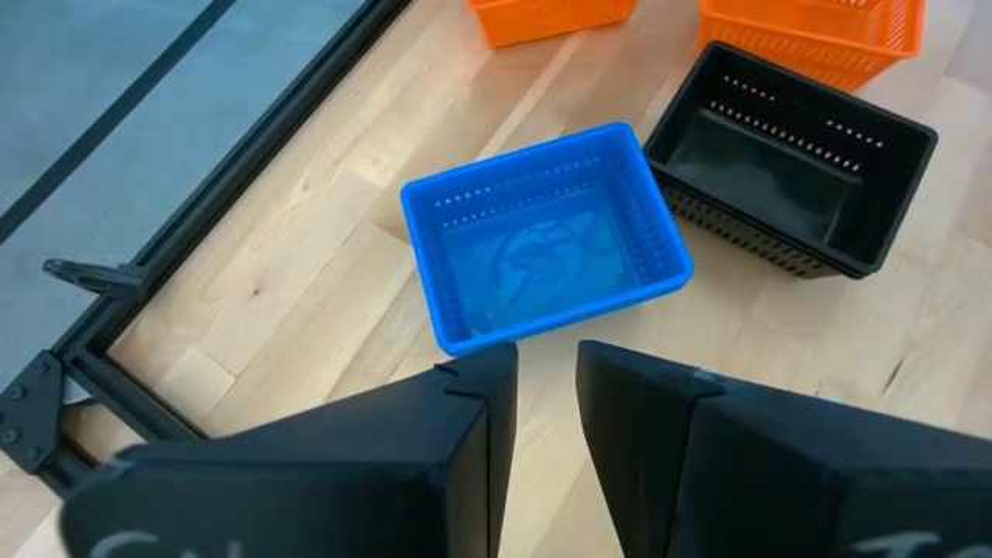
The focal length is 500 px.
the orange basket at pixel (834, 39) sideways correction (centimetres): right by 24.3
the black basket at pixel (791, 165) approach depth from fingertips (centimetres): 30.0
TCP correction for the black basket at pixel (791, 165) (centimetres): right by 21.5, up by 1.0
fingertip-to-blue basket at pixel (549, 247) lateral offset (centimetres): right by 2.5
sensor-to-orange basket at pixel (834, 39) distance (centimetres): 37.7
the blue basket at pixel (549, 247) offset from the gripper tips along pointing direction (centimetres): 26.1
